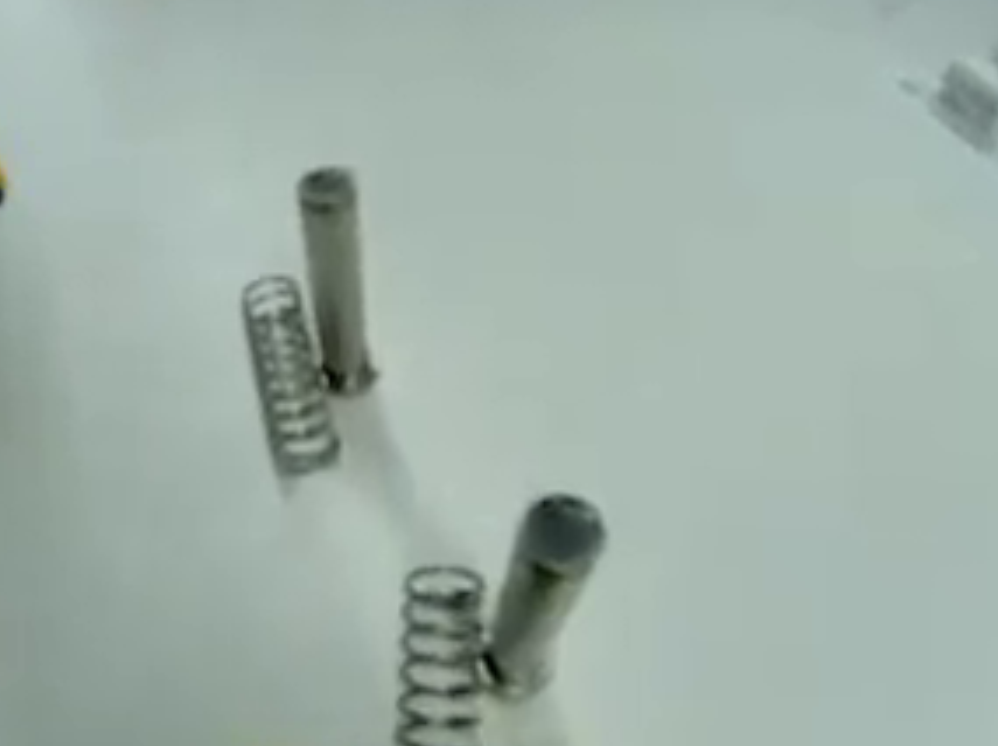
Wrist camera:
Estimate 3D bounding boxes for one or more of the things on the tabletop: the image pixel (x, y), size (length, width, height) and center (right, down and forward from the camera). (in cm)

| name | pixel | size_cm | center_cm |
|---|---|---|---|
| metal cylinder pin | [558, 541] | [1.1, 1.1, 5.9] | [0.5, 4.0, 11.4] |
| metal cylinder pin | [327, 197] | [1.2, 1.0, 5.8] | [-3.5, -1.7, 15.8] |

